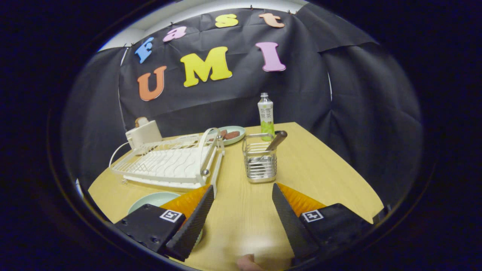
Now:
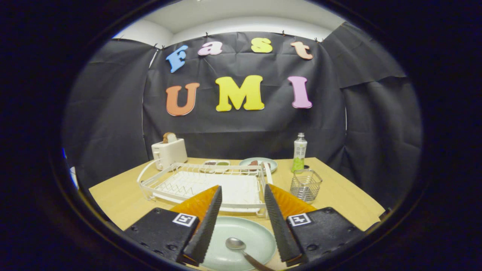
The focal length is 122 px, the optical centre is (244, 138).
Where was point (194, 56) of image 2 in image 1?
[160, 44]
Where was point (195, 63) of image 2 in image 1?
[161, 50]
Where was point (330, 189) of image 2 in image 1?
[305, 161]
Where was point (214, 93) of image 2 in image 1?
[180, 71]
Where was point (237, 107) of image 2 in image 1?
[204, 79]
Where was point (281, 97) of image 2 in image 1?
[250, 63]
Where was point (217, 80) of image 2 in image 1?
[181, 59]
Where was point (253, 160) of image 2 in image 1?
[222, 129]
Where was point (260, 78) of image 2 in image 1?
[224, 48]
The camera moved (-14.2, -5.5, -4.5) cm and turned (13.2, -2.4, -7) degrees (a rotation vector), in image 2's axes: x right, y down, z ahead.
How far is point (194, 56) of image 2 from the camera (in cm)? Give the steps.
Match in image 1: (160, 44)
Lens distortion: too large to triangulate
Depth by eye ≈ 75.1 cm
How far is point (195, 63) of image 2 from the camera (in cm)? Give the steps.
Match in image 1: (161, 50)
Lens distortion: too large to triangulate
Depth by eye ≈ 76.6 cm
